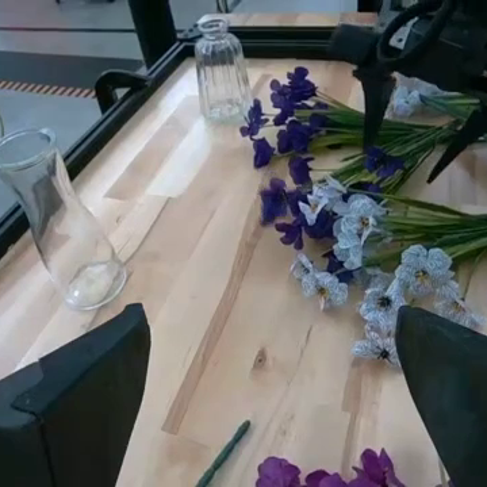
**Fingertips to the smooth flared carafe-like vase, what's the distance? Measure in millimetres.**
Around 249 millimeters to the smooth flared carafe-like vase.

